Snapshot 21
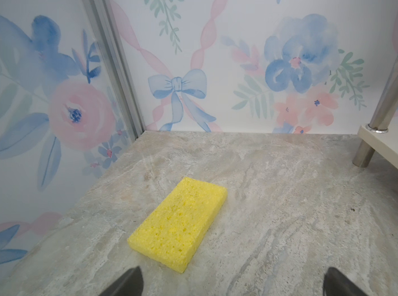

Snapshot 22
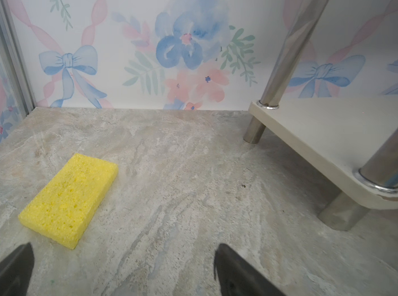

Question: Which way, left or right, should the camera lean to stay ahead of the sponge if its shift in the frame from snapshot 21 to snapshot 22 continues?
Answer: left

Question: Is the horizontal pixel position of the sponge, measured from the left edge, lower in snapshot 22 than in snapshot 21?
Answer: yes

